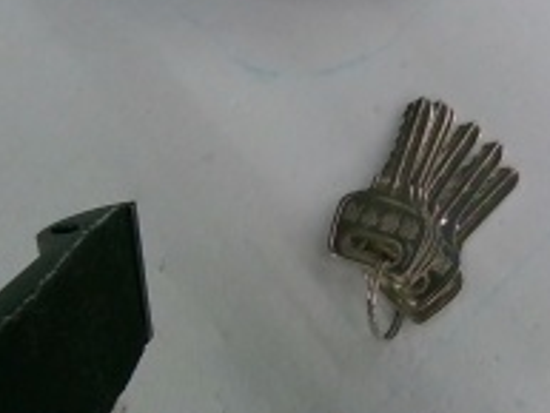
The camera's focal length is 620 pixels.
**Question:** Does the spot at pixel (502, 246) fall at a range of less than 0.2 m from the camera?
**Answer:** yes

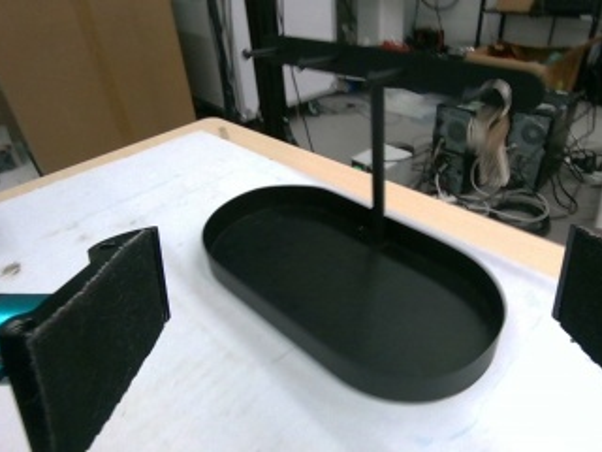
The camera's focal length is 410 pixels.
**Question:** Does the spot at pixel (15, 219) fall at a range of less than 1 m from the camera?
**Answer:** yes

